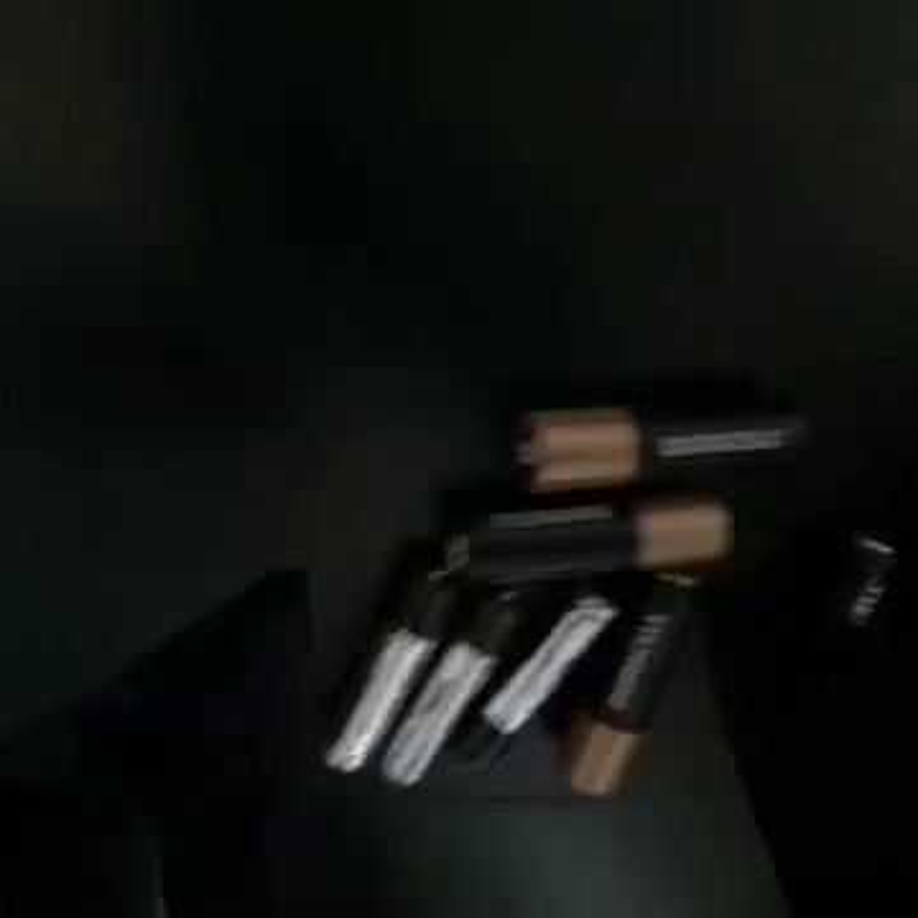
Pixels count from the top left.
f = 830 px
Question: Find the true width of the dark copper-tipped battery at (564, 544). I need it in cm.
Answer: 1.2 centimeters.

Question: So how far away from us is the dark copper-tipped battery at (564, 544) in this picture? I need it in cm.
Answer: 14.7 centimeters.

